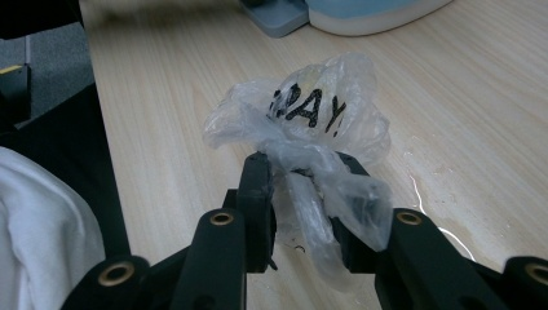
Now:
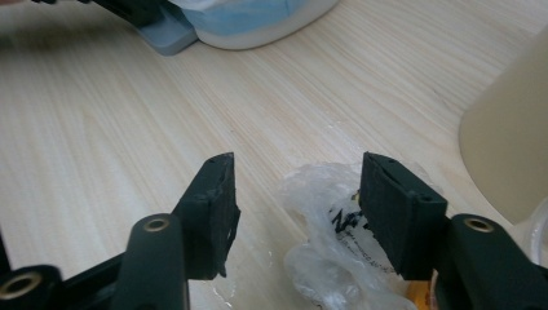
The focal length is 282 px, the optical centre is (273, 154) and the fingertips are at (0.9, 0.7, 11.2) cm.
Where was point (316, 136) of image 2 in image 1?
[440, 137]
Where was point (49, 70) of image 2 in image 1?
[165, 45]
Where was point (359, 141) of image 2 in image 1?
[497, 149]
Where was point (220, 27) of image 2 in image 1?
[338, 10]
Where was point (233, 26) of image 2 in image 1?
[351, 9]
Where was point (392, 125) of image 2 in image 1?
[541, 136]
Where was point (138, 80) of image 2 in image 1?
[246, 60]
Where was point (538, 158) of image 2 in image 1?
out of view
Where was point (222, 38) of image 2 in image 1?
[338, 21]
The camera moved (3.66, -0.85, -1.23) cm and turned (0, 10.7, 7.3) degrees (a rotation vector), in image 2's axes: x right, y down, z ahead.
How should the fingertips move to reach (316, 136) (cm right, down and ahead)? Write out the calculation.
Same point in image 1: (440, 137)
Lens distortion: small
Corrected for the turn = (440, 137) rotated by (0, -10.7, -7.3) degrees = (372, 122)
Parallax in x = 372 - 316 = 56 px
Pixels from centre = 372 - 273 = 99 px
Depth = (focal length · move right - pixels from centre · move ahead) / parallax = (282 · 3.66 - 99 · (-1.23)) / 56 = (1032.12 - (-121.77)) / 56 = 1153.89 / 56 = 20.6 cm
Right of the camera = (x - centre x) · depth / focal length = (316 - 273) · 20.6 / 282 = 3.1 cm
Down from the camera = (y - centre y) · depth / focal length = (136 - 154) · 20.6 / 282 = -1.3 cm
From the fingertips = (right, down, depth) - fingertips = (3.1, -1.3, 20.6) - (0.9, 0.7, 11.2) = (2.2, -2.0, 9.4) cm
If I closed now, would that point be between the fingertips? no
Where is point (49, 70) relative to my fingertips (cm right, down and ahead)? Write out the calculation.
Same point in image 1: (165, 45)
Lens distortion: small
Corrected for the turn = (165, 45) rotated by (0, -10.7, -7.3) degrees = (84, 54)
Parallax in x = 84 - 49 = 35 px
Pixels from centre = 84 - 273 = -189 px
Depth = (focal length · move right - pixels from centre · move ahead) / parallax = (282 · 3.66 - (-189) · (-1.23)) / 35 = (1032.12 - 232.47) / 35 = 799.65 / 35 = 22.8 cm
Right of the camera ≈ -18.3 cm
Down from the camera ≈ -6.9 cm
From the fingertips = (right, down, depth) - fingertips = (-18.3, -6.9, 22.8) - (0.9, 0.7, 11.2) = (-19.2, -7.6, 11.6) cm
If I closed now, would that point be between the fingertips? no
